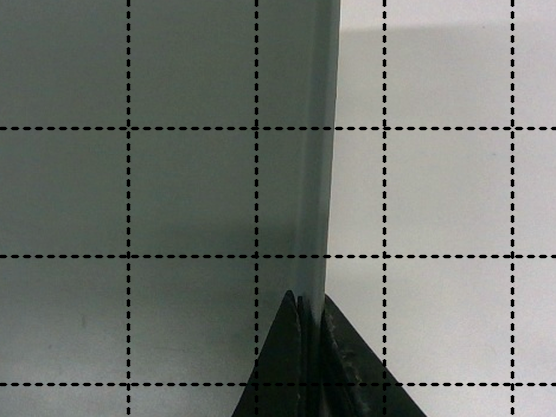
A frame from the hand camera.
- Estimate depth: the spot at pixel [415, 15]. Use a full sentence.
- The camera is separated from the spot at pixel [415, 15] by 310 mm.
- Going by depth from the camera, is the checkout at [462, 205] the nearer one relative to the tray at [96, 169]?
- No.
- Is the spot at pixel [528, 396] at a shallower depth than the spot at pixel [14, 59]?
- No.
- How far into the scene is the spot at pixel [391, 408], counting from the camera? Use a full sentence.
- The range from the camera to the spot at pixel [391, 408] is 70 mm.
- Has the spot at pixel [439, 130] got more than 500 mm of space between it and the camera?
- No.
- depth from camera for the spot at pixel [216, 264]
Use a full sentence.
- The range from the camera to the spot at pixel [216, 264] is 117 mm.
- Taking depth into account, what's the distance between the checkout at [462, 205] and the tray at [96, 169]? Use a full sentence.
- From the checkout at [462, 205] to the tray at [96, 169] it is 193 mm.
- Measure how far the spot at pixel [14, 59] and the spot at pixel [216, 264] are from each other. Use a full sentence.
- A straight line from the spot at pixel [14, 59] to the spot at pixel [216, 264] would be 113 mm long.
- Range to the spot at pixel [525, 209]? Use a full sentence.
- The z-distance from the camera to the spot at pixel [525, 209] is 251 mm.
